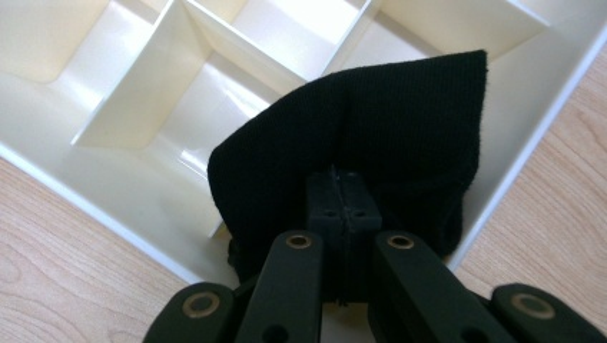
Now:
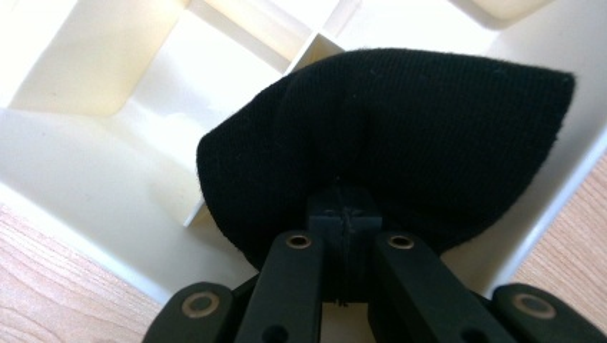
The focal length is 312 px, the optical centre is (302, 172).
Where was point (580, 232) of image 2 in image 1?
[538, 231]
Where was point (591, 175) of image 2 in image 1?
[544, 181]
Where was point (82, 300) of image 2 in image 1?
[99, 294]
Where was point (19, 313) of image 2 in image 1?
[44, 305]
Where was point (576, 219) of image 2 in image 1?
[534, 220]
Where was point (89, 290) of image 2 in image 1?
[106, 285]
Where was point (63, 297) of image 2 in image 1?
[83, 291]
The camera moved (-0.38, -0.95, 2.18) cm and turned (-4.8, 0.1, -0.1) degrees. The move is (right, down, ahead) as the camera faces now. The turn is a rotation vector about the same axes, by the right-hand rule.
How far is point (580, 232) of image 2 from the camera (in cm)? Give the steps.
Match in image 1: (538, 231)
Lens distortion: small
Without the rotation = (538, 231) rotated by (4.8, -0.1, 0.1) degrees = (534, 205)
Shift in x = 534 - 580 = -46 px
Pixels from centre = 534 - 302 = 232 px
Depth = (focal length · move right - pixels from centre · move ahead) / shift = (312 · (-0.38) - 232 · 2.18) / (-46) = (-118.56 - 505.76) / (-46) = -624.32 / (-46) = 13.6 cm
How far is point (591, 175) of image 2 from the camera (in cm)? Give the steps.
Match in image 1: (544, 181)
Lens distortion: small
Without the rotation = (544, 181) rotated by (4.8, -0.1, 0.1) degrees = (543, 155)
Shift in x = 543 - 591 = -48 px
Pixels from centre = 543 - 302 = 241 px
Depth = (focal length · move right - pixels from centre · move ahead) / shift = (312 · (-0.38) - 241 · 2.18) / (-48) = (-118.56 - 525.38) / (-48) = -643.94 / (-48) = 13.4 cm
